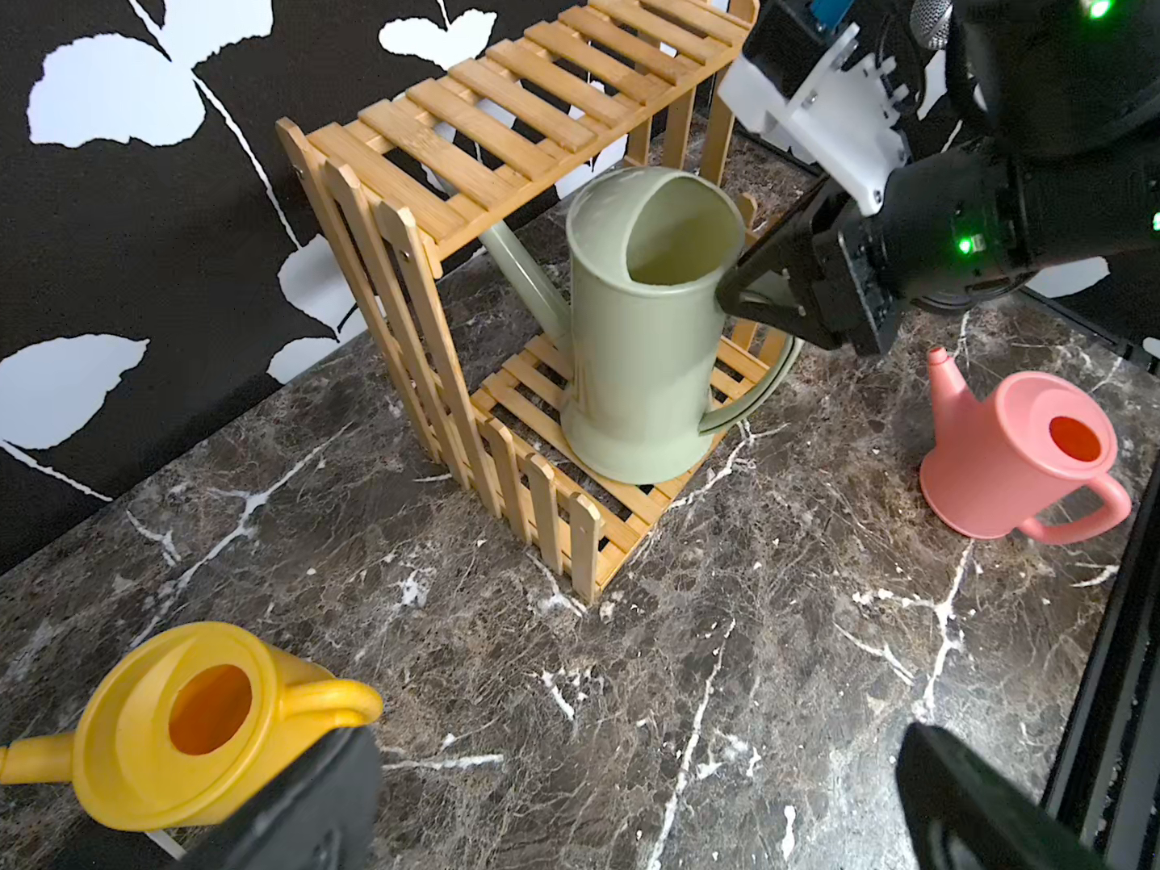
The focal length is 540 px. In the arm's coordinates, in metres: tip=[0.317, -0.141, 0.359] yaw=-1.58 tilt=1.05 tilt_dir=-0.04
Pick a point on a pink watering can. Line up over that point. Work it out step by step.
Pink watering can: pixel (1028, 445)
Spot straight below the gripper: (606, 800)
Offset right in the picture ~ 0.315 m
Offset up in the picture ~ 0.214 m
Picture right, in the arm's axes = (cos(yaw), sin(yaw)) = (cos(-1.58), sin(-1.58)) = (-0.009, -1.000)
Picture up, in the arm's axes = (-sin(yaw), cos(yaw)) = (1.000, -0.009)
Move = offset right * picture right + offset up * picture up = 0.315 * (-0.009, -1.000) + 0.214 * (1.000, -0.009) = (0.211, -0.317) m
New position = tip + move = (0.317, -0.141) + (0.211, -0.317) = (0.528, -0.458) m
Length of the move = sqrt(0.211**2 + (-0.317)**2) = 0.381 m
Lined up before the move (within 0.02 m)? 0.381 >= 0.02, so no
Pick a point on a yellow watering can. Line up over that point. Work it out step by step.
Yellow watering can: pixel (209, 707)
Spot straight below the gripper: (606, 800)
Offset right in the picture ~ -0.226 m
Offset up in the picture ~ 0.039 m
Picture right, in the arm's axes = (cos(yaw), sin(yaw)) = (cos(-1.58), sin(-1.58)) = (-0.009, -1.000)
Picture up, in the arm's axes = (-sin(yaw), cos(yaw)) = (1.000, -0.009)
Move = offset right * picture right + offset up * picture up = -0.226 * (-0.009, -1.000) + 0.039 * (1.000, -0.009) = (0.041, 0.226) m
New position = tip + move = (0.317, -0.141) + (0.041, 0.226) = (0.358, 0.085) m
Length of the move = sqrt(0.041**2 + 0.226**2) = 0.230 m
Lined up before the move (within 0.02 m)? 0.230 >= 0.02, so no
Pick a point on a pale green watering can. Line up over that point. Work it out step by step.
Pale green watering can: pixel (656, 229)
Spot straight below the gripper: (606, 800)
Offset right in the picture ~ 0.023 m
Offset up in the picture ~ 0.309 m
Picture right, in the arm's axes = (cos(yaw), sin(yaw)) = (cos(-1.58), sin(-1.58)) = (-0.009, -1.000)
Picture up, in the arm's axes = (-sin(yaw), cos(yaw)) = (1.000, -0.009)
Move = offset right * picture right + offset up * picture up = 0.023 * (-0.009, -1.000) + 0.309 * (1.000, -0.009) = (0.309, -0.026) m
New position = tip + move = (0.317, -0.141) + (0.309, -0.026) = (0.626, -0.167) m
Length of the move = sqrt(0.309**2 + (-0.026)**2) = 0.310 m
Lined up before the move (within 0.02 m)? 0.310 >= 0.02, so no
